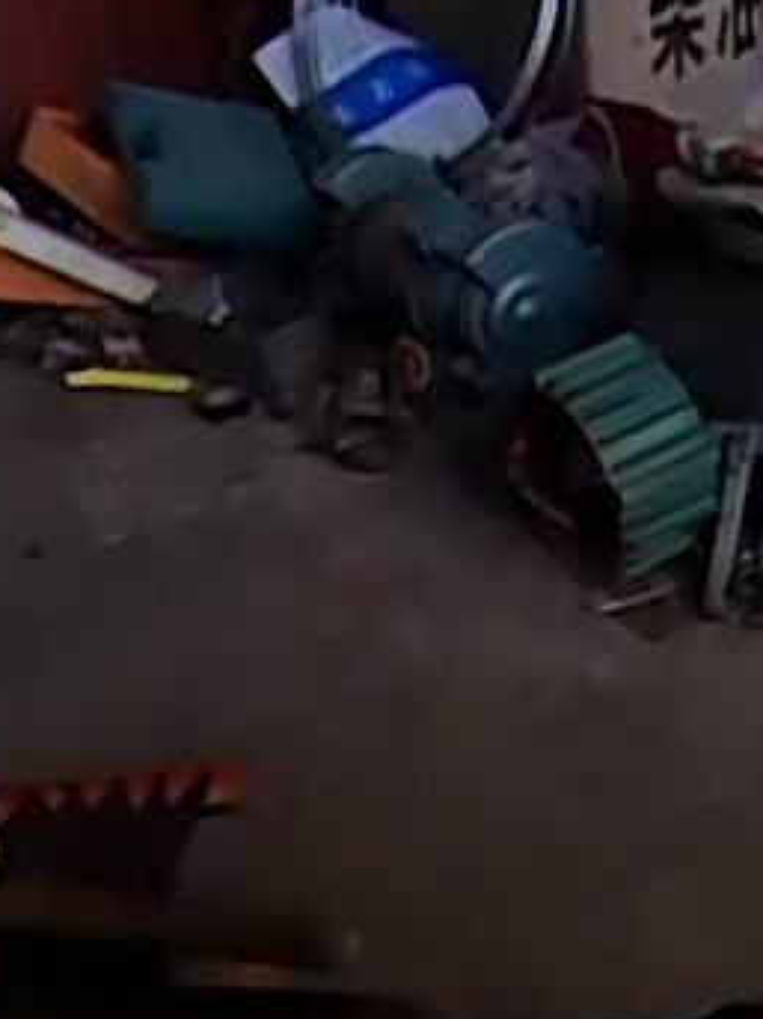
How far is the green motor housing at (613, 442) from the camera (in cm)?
142.4
